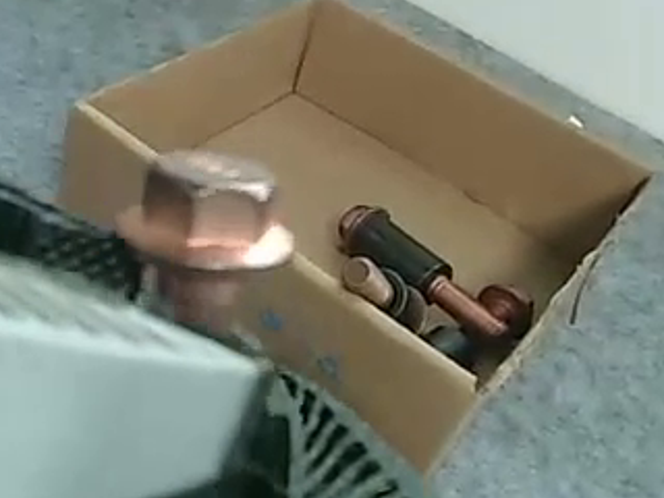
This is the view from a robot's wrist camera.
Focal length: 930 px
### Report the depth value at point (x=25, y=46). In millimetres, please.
399 millimetres

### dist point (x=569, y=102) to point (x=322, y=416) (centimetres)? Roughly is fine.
40 centimetres

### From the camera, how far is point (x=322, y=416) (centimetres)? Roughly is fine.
11 centimetres

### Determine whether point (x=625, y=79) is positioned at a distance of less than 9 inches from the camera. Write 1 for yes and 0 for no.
0

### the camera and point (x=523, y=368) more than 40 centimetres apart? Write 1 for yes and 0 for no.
0

